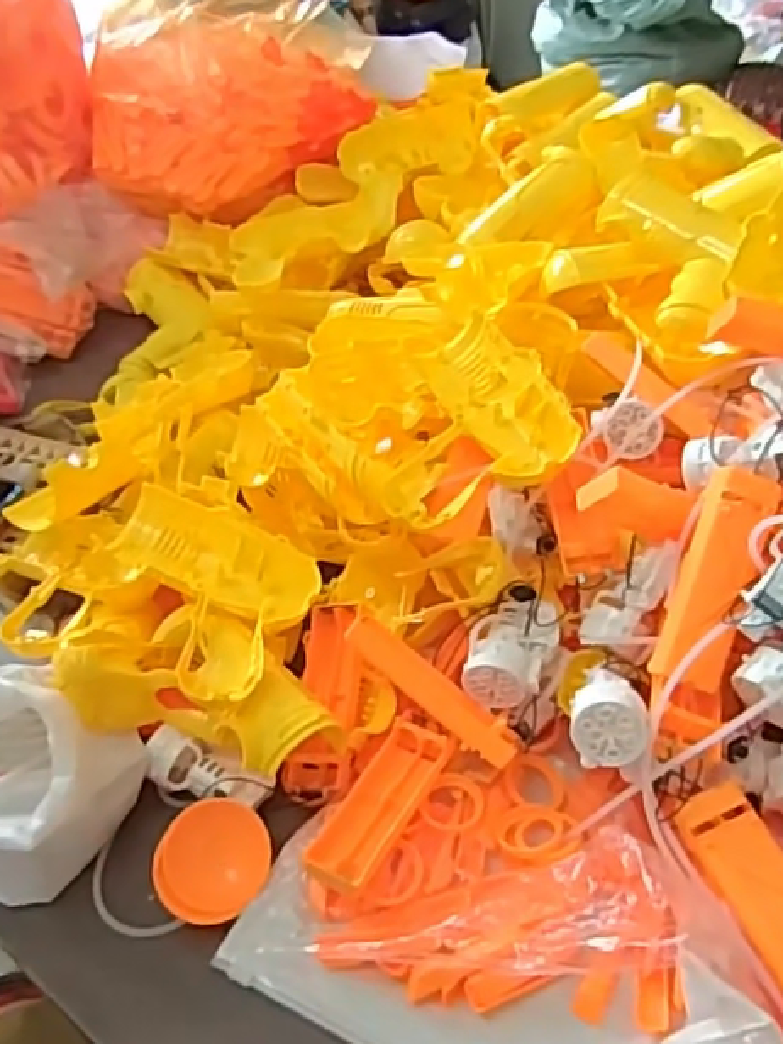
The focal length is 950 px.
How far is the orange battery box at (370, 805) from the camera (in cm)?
49.9
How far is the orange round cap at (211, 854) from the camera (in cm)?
49.3
